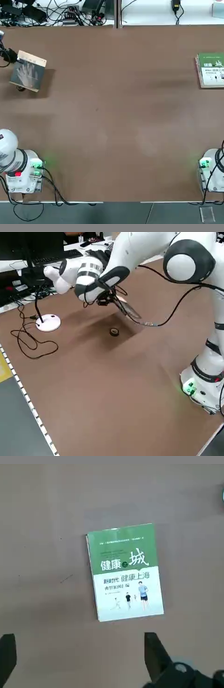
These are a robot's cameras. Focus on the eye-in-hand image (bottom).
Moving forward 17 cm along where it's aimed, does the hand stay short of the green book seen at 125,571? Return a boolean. True
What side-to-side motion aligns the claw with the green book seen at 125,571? Right 9.0 cm
